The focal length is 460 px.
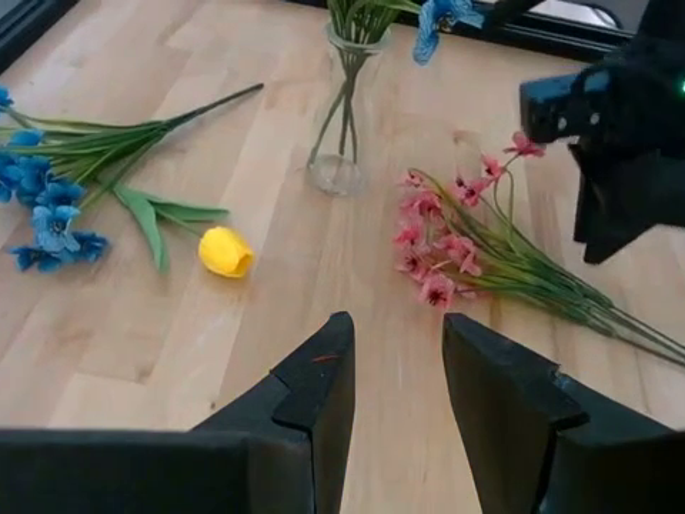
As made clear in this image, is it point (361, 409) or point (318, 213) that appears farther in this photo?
point (318, 213)

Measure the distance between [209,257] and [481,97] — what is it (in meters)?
0.381

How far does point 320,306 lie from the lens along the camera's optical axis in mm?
356

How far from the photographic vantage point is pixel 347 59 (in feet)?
1.043

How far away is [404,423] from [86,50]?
1.647ft

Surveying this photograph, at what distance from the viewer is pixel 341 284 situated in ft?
1.213

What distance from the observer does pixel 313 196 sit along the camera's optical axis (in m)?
0.421

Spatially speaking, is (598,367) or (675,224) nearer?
(675,224)

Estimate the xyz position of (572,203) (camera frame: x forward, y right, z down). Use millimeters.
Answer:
(455, 231, -54)

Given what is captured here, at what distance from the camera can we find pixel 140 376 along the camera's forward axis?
0.310 metres

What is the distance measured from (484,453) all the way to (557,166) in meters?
0.473

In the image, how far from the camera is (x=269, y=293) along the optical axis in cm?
35.8

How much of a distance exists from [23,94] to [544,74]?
0.593 metres

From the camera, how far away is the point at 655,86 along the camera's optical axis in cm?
26.6

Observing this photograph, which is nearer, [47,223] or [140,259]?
[47,223]

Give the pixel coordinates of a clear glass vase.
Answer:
(340, 136)

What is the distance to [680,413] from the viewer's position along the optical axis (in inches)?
13.23

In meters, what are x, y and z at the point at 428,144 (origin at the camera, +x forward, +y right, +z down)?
(0.482, 0.090, -0.117)
